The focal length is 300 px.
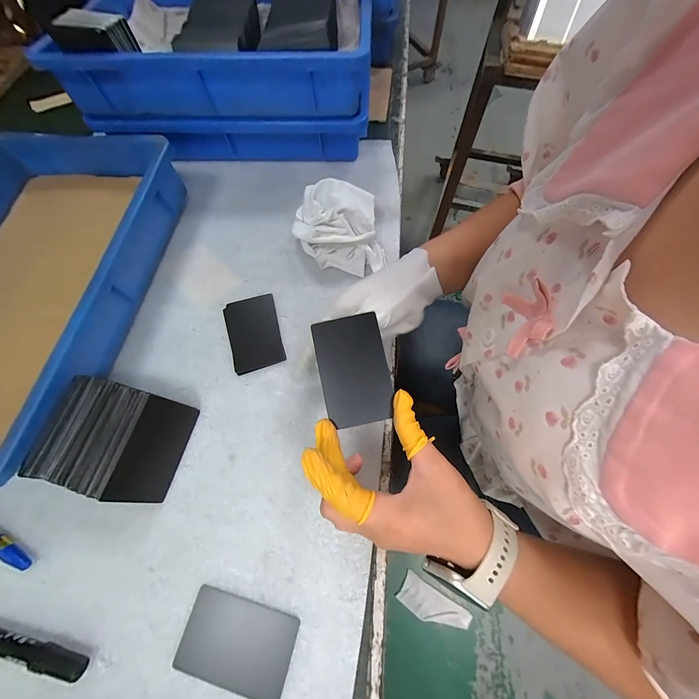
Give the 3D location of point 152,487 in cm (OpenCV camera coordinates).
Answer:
(-17.0, 11.9, 26.1)

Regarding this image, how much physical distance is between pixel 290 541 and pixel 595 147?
1.177ft

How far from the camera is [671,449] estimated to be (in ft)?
0.388

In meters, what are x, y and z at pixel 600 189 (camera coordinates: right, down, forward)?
(0.136, -0.087, 0.164)

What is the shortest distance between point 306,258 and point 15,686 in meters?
0.435

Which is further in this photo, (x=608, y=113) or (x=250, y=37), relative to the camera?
(x=250, y=37)

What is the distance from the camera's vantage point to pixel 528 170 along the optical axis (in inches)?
10.60

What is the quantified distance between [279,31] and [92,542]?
578mm

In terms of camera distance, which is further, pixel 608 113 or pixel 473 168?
pixel 473 168

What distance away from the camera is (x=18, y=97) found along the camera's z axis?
18.60 inches

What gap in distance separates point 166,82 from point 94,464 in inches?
15.56

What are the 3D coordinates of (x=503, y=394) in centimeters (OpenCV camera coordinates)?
(10.2, 3.0, 19.9)

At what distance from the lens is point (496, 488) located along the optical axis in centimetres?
35.0

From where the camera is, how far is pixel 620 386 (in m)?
0.137

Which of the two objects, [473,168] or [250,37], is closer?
[250,37]

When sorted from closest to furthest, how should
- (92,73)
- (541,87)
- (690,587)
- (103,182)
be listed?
(690,587), (541,87), (92,73), (103,182)

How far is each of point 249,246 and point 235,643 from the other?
0.383 meters

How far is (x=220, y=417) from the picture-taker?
0.977 feet

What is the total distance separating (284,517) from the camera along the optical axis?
26.3 centimetres

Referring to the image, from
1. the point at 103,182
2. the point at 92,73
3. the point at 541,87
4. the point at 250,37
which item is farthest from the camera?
the point at 250,37

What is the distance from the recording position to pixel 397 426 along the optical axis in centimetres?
22.1

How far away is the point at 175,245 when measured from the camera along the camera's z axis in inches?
14.90

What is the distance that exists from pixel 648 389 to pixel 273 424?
10.53 inches
